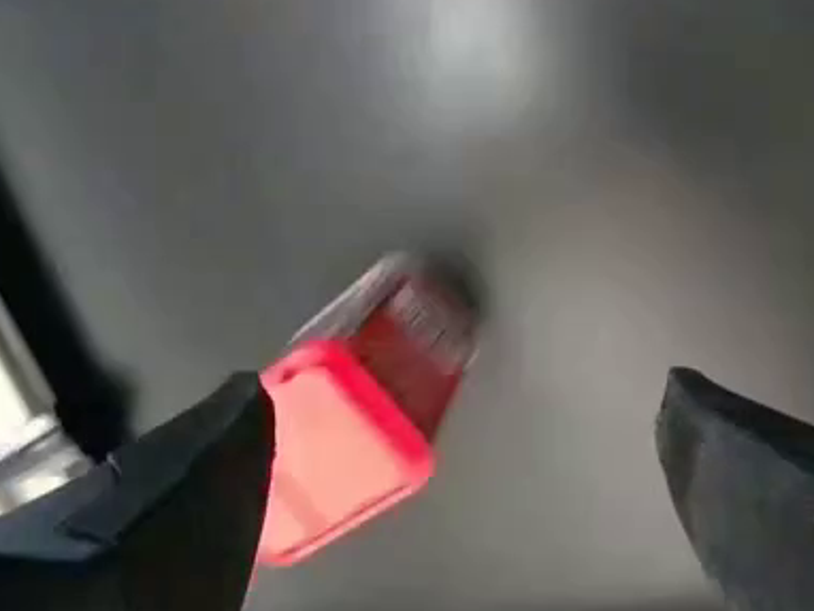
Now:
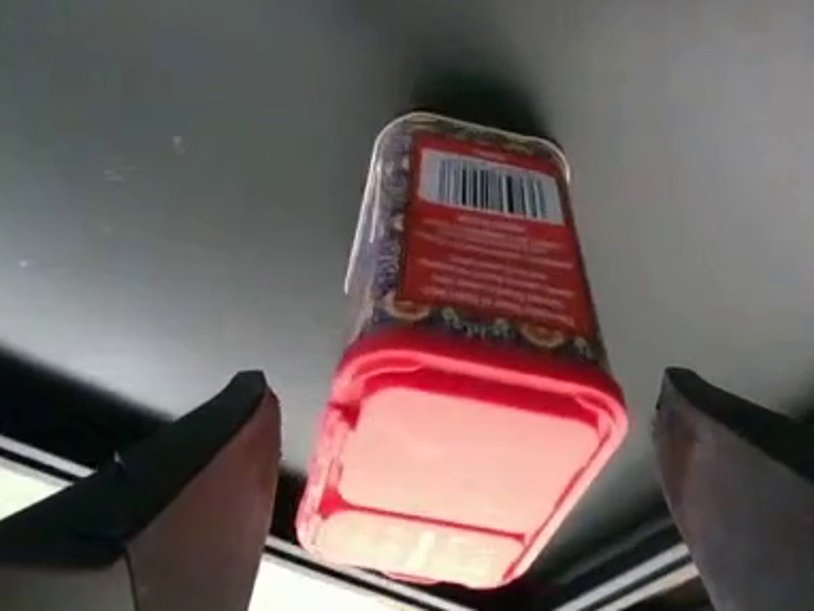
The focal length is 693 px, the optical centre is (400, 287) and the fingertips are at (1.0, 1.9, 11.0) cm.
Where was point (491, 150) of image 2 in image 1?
[446, 305]
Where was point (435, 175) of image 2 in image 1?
[408, 297]
